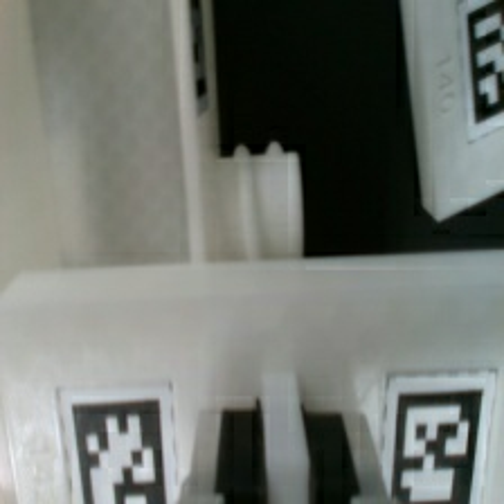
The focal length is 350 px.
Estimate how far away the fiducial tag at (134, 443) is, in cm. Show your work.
Actual span ≈ 2.2 cm
Edge pixels: (68, 447), (171, 442)
Span in pixels = √((171 − 68)² + (447 − 442)²) = 103 px
Distance = focal length × actual span ÷ span in pixels = 350 × 2.2 ÷ 103 = 7.5 cm
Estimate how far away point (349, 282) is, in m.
0.072
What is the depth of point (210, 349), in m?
0.073
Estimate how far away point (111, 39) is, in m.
0.122
